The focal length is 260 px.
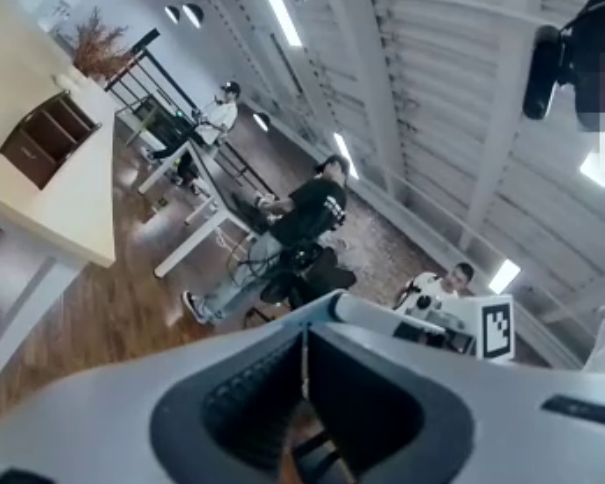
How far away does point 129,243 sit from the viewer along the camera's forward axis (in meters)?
1.655

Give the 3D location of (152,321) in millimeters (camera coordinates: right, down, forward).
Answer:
(-836, 467, 1393)

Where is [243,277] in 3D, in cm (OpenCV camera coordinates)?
(-36.3, 22.3, 164.5)

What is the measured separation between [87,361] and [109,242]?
823 mm

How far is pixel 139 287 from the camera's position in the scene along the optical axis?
4.867 ft

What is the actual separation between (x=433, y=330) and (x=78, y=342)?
4.201 feet

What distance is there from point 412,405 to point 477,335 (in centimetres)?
21.0

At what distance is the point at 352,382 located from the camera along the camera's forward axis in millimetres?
84

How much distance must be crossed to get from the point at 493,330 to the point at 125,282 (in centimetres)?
169.0

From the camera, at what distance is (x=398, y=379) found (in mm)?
68

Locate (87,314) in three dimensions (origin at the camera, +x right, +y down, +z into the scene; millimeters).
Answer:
(-972, 365, 1031)

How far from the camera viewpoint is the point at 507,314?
235 mm

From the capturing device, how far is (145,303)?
143.2 cm

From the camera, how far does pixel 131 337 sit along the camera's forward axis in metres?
1.186

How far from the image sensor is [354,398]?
8.4cm

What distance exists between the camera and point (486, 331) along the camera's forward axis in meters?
0.223
